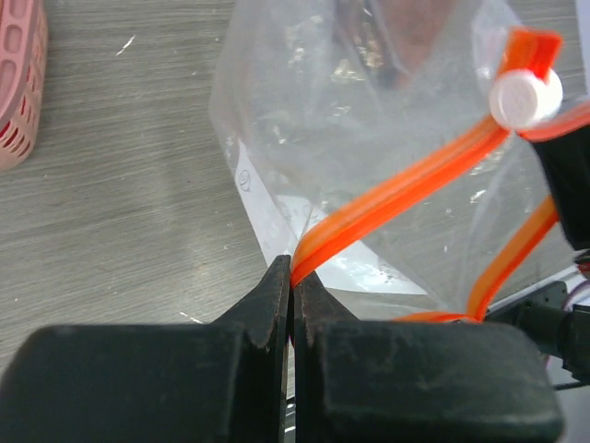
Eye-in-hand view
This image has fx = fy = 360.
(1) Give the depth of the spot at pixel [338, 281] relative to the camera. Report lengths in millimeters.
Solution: 391 mm.
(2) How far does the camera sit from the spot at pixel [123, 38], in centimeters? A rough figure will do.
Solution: 32 cm.
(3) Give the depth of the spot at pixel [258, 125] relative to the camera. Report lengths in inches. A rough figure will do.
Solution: 14 in.
